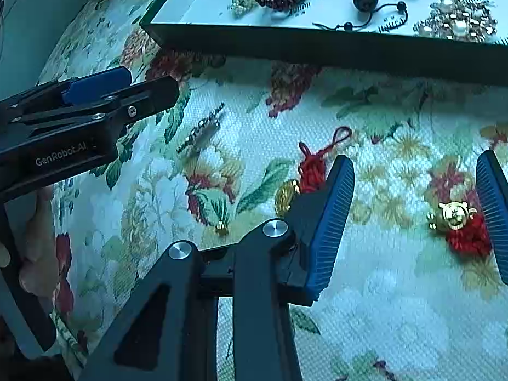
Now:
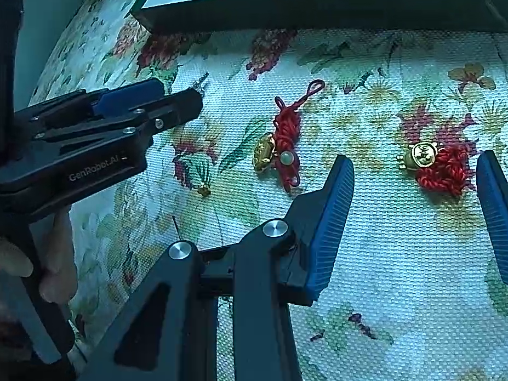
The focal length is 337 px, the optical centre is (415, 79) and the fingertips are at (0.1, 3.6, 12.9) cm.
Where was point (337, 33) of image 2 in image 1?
[364, 75]
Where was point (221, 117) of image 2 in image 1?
[238, 154]
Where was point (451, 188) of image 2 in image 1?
[481, 251]
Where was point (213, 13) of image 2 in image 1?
[230, 38]
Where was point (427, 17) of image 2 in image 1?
[459, 69]
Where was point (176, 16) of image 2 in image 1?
[189, 36]
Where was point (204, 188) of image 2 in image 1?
[222, 227]
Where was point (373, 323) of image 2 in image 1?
[397, 369]
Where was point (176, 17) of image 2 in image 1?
[189, 36]
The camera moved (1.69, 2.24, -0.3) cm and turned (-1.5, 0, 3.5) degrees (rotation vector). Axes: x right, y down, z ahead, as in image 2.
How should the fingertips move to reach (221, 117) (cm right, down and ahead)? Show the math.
Same point in image 1: (238, 154)
Lens distortion: too large to triangulate
Estimated depth ≈ 18.0 cm
Right of the camera ≈ -11.9 cm
Down from the camera ≈ 2.3 cm
Offset = (right, down, depth) − fingertips = (-11.9, 2.3, 18.0) − (0.1, 3.6, 12.9) = (-12.0, -1.3, 5.1) cm
Between the fingers? no
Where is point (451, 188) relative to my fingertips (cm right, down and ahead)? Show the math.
Same point in image 1: (481, 251)
Lens distortion: too large to triangulate
Estimated depth ≈ 13.2 cm
Right of the camera = (x − centre x) × depth ÷ focal length = (451 − 415) × 13.2 ÷ 337 = 1.4 cm
Down from the camera = (y − centre y) × depth ÷ focal length = (188 − 79) × 13.2 ÷ 337 = 4.3 cm
Offset = (right, down, depth) − fingertips = (1.4, 4.3, 13.2) − (0.1, 3.6, 12.9) = (1.3, 0.7, 0.3) cm
Between the fingers? yes
